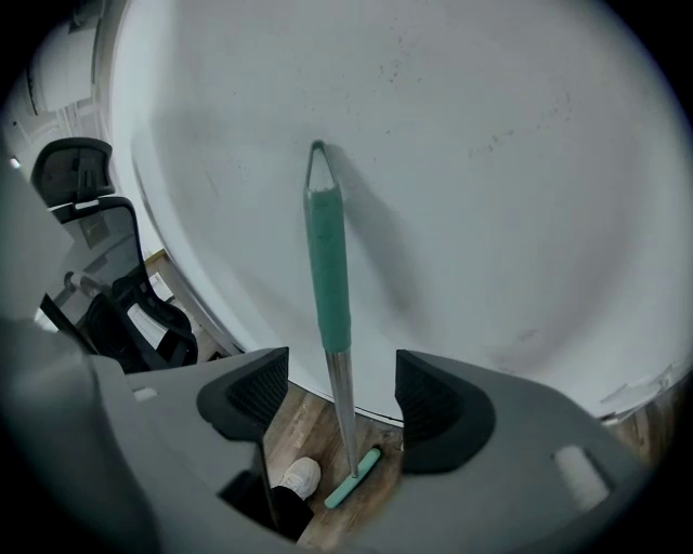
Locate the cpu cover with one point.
The camera can't see the cpu cover from here.
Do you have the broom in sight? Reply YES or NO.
YES
